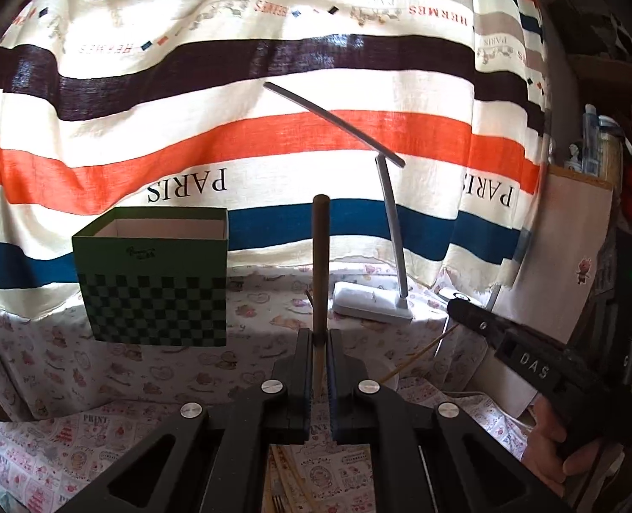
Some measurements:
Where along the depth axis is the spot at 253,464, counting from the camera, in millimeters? approx. 44 millimeters
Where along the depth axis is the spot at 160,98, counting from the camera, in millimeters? approx. 205 millimeters
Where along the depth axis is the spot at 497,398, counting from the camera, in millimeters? approx. 407 millimeters
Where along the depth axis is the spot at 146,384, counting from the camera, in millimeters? approx. 281 millimeters
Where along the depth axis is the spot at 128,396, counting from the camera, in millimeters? approx. 277 millimeters
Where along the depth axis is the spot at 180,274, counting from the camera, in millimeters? approx. 228 millimeters
